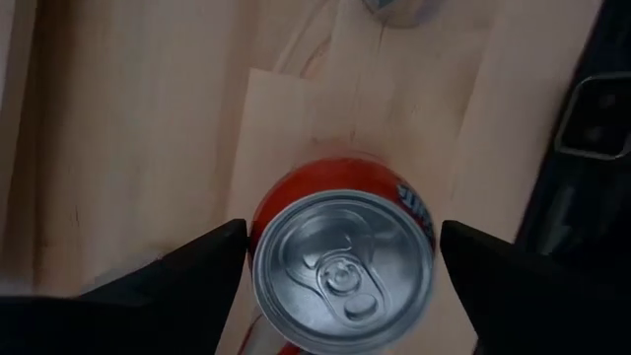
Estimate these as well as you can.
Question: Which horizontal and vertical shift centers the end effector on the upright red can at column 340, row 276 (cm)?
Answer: It needs 0.3 cm to the left and 0.4 cm down.

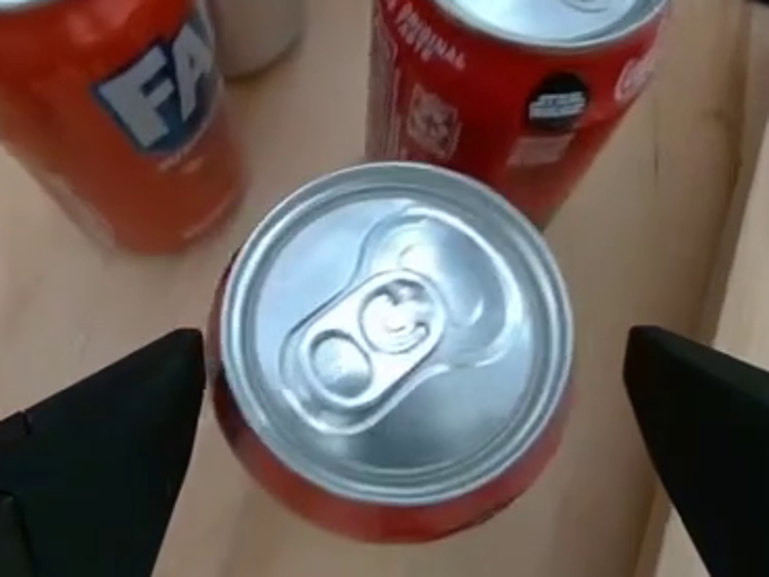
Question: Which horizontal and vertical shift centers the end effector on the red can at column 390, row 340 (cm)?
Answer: It needs 0.6 cm to the left and 0.5 cm up.

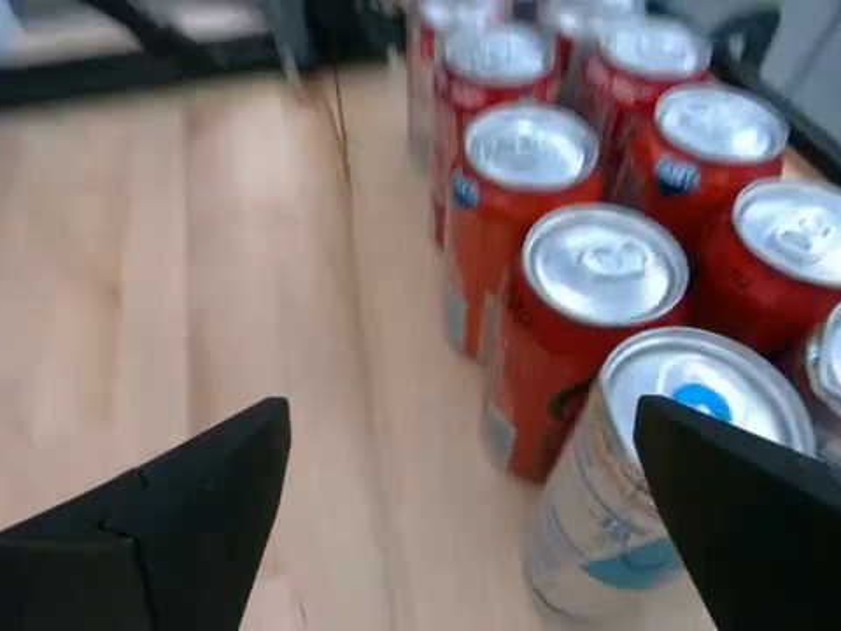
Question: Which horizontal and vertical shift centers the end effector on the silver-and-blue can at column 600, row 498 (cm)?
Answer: It needs 4.0 cm to the right and 4.5 cm down.

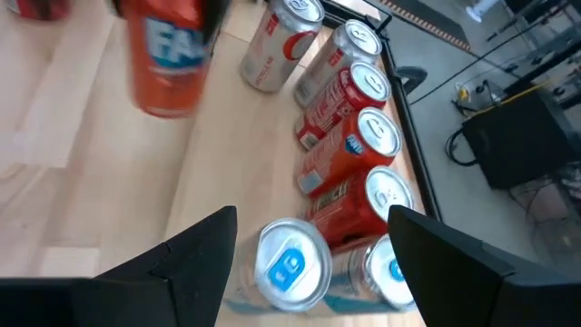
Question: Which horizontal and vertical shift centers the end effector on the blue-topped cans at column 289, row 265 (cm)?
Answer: It needs 1.0 cm to the left and 5.8 cm down.

